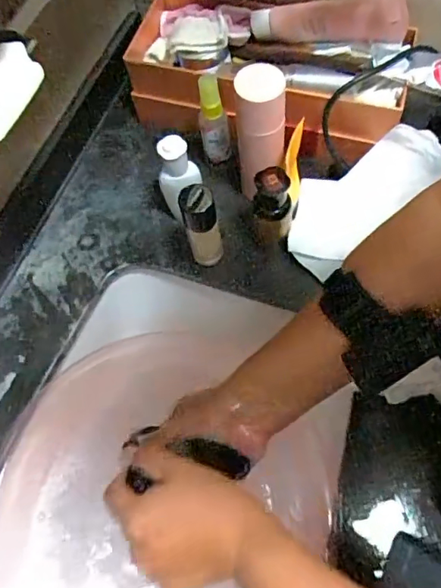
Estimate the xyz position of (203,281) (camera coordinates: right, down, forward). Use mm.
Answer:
(-19, -16, 569)

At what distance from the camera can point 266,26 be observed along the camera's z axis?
22.24 inches

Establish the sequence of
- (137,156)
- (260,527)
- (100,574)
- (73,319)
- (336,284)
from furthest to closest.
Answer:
(137,156) > (73,319) > (100,574) > (336,284) > (260,527)

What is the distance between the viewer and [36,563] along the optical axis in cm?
52.5

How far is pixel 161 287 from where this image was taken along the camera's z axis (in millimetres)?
569

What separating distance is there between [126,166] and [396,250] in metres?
0.375

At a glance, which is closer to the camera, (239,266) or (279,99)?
(279,99)

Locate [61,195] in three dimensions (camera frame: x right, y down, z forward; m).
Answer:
(-0.195, -0.122, 0.622)

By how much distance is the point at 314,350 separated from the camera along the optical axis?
40.3cm

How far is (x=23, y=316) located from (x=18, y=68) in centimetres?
30.7

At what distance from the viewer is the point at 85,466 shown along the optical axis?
21.92 inches

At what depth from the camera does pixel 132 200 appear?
23.88 inches

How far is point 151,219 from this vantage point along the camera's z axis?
1.942ft

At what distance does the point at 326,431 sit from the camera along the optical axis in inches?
20.90

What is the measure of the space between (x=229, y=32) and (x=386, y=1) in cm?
17.2

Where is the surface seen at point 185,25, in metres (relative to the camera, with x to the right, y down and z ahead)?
(-0.041, -0.307, 0.550)

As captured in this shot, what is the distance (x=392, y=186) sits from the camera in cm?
54.7

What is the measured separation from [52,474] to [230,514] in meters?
0.252

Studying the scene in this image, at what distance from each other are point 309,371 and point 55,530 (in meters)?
0.313

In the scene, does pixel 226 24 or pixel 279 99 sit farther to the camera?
pixel 226 24

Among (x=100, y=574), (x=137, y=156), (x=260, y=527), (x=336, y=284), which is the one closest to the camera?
(x=260, y=527)

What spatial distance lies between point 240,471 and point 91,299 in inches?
9.84

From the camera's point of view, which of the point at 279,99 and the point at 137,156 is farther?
the point at 137,156
